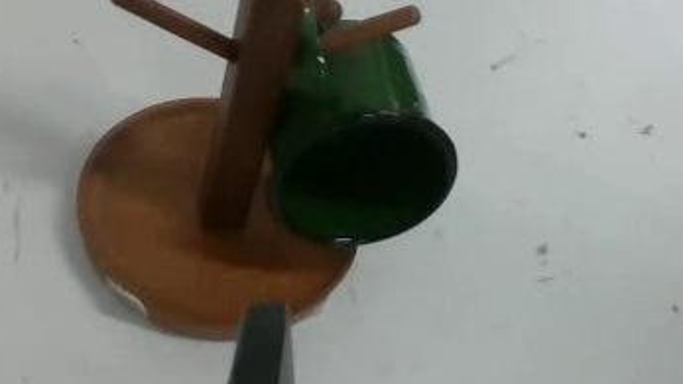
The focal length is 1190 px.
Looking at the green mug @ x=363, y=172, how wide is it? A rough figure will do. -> 9 cm
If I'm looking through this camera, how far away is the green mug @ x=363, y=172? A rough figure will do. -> 60 cm
